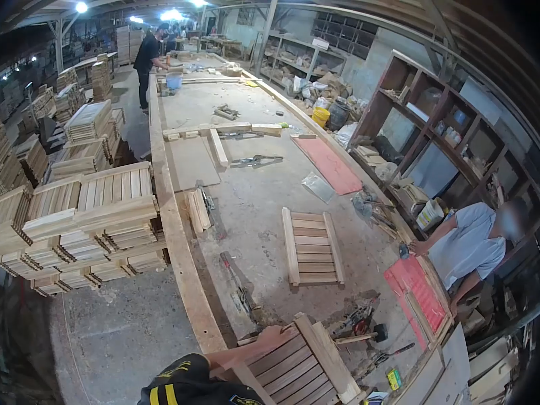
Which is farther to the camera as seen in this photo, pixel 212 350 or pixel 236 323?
pixel 236 323

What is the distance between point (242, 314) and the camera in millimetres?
725

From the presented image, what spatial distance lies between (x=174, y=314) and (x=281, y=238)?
95.0 cm

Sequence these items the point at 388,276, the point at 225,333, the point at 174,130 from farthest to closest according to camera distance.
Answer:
the point at 174,130, the point at 388,276, the point at 225,333

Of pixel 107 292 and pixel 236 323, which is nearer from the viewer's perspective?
pixel 236 323

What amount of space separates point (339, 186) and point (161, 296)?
4.903ft

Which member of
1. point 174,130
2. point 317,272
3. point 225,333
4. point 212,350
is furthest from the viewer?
point 174,130

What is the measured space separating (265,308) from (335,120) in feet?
11.004

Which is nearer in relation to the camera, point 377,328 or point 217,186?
point 377,328

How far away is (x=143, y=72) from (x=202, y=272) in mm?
3025

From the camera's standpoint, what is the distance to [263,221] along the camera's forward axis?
3.459 ft

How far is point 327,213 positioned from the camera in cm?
120.6

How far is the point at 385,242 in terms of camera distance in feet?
3.900

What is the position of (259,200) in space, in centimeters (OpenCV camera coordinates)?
(-5.6, -0.8, 113.4)

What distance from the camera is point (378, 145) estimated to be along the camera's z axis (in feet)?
10.493

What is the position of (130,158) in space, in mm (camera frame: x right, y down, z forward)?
(-1548, -513, 1900)

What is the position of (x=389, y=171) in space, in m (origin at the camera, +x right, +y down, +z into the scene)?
(1.778, -0.464, 2.692)

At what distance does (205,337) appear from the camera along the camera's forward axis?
593 millimetres

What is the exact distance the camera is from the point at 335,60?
4.018 meters

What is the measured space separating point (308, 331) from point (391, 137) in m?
3.994

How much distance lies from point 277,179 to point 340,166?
23.53 inches

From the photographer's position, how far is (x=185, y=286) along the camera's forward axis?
694mm

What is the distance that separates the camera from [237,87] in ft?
7.222
